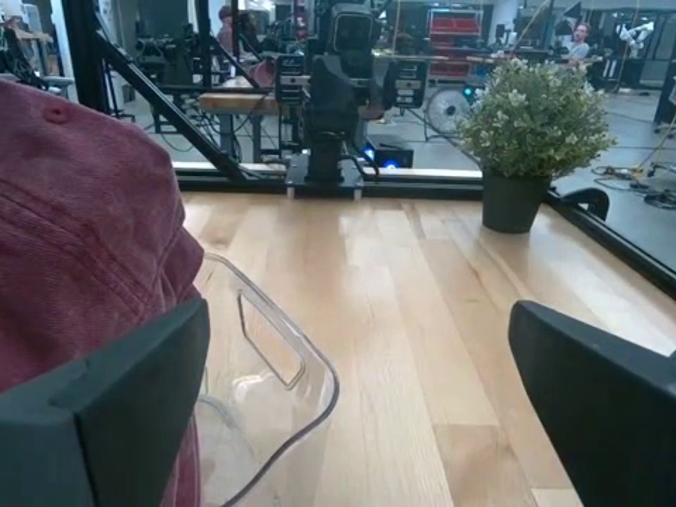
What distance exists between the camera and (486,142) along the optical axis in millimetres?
575

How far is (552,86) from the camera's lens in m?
0.524

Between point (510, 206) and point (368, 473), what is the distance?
0.445 m

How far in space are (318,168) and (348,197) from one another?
0.226 feet

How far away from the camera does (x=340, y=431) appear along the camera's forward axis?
12.74 inches

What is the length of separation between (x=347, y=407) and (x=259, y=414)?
0.066m

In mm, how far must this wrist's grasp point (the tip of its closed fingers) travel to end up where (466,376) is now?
305

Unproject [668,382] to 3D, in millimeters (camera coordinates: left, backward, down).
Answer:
(-49, -70, 19)

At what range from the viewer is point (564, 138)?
1.725ft

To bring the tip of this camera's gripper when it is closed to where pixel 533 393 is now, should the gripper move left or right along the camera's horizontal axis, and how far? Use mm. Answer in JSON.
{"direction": "right", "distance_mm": 37}

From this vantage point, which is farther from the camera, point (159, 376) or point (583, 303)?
point (583, 303)

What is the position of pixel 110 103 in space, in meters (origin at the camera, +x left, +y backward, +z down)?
(0.357, -0.694, -0.235)

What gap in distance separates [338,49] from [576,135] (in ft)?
0.955

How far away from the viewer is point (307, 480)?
284 mm

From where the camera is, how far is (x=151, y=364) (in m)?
0.075

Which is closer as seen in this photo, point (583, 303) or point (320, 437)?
point (320, 437)

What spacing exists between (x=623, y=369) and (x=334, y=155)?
2.248ft

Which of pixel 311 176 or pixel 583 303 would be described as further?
pixel 311 176

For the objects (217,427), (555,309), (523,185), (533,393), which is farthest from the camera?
(523,185)

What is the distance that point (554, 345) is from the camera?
0.091 m

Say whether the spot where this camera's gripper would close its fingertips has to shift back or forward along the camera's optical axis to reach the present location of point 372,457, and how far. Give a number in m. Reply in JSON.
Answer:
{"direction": "forward", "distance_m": 0.196}

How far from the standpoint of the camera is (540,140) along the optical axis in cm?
53.6

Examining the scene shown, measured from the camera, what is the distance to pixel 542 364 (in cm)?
9.5

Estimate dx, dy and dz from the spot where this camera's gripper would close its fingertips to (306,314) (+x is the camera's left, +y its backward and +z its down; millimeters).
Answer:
(36, -342, 42)

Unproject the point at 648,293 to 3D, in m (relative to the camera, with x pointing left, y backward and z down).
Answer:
(-0.351, -0.534, 0.045)

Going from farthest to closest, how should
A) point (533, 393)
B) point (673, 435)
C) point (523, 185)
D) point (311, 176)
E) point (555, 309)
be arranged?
point (311, 176) > point (523, 185) > point (555, 309) > point (533, 393) > point (673, 435)

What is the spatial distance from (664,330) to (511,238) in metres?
0.220
